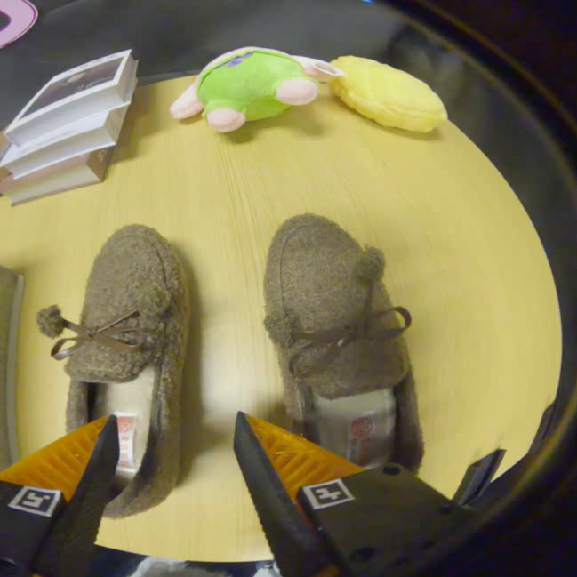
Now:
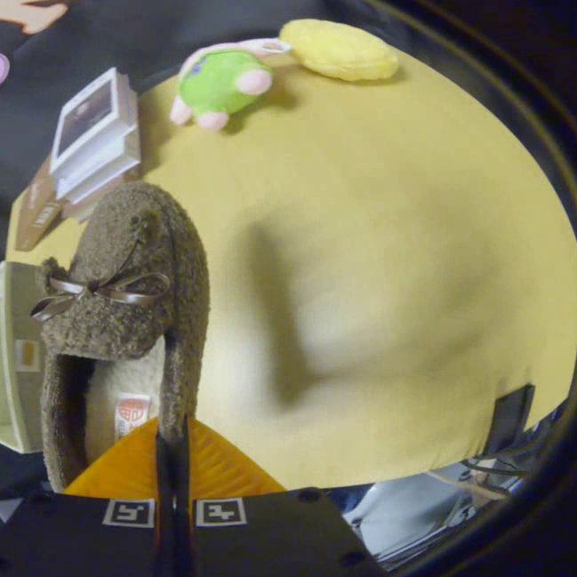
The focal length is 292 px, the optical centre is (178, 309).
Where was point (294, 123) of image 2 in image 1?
[312, 150]
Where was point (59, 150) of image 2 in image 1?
[26, 112]
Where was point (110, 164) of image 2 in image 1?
[79, 138]
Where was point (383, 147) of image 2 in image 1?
[405, 200]
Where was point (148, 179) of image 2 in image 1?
[116, 171]
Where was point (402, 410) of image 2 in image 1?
hidden
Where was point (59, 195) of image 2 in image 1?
[2, 163]
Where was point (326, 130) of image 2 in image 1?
[348, 167]
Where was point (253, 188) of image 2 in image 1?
[249, 206]
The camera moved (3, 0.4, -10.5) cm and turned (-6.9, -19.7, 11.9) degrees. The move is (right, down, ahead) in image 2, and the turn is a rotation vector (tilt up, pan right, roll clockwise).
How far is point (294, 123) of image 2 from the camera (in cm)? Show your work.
Match in image 1: (312, 150)
Lens distortion: too large to triangulate
Estimated depth: about 27.9 cm
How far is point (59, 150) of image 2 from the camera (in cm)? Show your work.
Match in image 1: (26, 112)
Lens distortion: too large to triangulate
Estimated depth: about 41.0 cm
